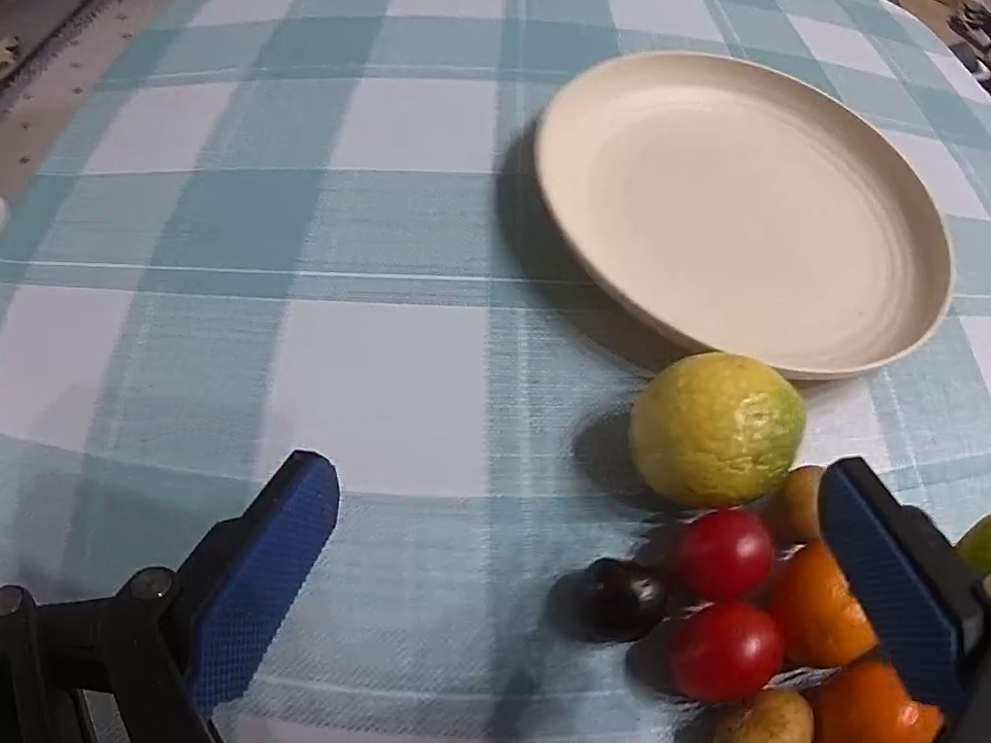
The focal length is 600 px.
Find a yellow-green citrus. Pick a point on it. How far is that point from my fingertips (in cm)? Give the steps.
Where the fingertips would meet: at (576, 445), depth ≈ 13.1 cm
Yellow-green citrus: at (716, 429), depth ≈ 18.1 cm
Forward = object depth - fingertip depth = 18.1 - 13.1 = 5.0 cm
Right of the fingertips ≈ 4.4 cm
Down from the fingertips ≈ 0.9 cm
Total distance = √(forward² + right² + down²) = √(5.0² + 4.4² + 0.9²) = 6.7 cm
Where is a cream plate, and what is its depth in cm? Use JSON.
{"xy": [740, 216], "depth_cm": 30.4}
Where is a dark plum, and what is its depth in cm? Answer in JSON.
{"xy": [624, 599], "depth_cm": 16.9}
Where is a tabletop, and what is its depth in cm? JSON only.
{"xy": [323, 225], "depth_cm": 27.0}
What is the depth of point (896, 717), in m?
0.135
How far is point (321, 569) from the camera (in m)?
0.179
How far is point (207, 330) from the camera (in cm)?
22.6
